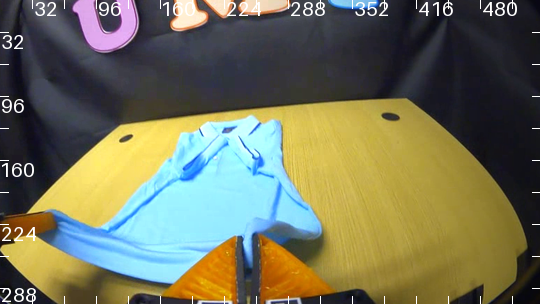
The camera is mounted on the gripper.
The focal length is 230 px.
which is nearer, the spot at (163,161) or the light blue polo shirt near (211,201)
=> light blue polo shirt near (211,201)
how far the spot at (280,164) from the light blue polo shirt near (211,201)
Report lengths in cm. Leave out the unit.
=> 15.5
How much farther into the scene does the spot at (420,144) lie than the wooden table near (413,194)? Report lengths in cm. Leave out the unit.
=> 11.3
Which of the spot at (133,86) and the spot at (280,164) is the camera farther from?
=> spot at (133,86)
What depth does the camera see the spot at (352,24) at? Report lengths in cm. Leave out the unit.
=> 54.0
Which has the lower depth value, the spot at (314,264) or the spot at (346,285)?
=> spot at (346,285)
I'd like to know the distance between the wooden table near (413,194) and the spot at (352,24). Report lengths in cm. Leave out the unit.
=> 56.0
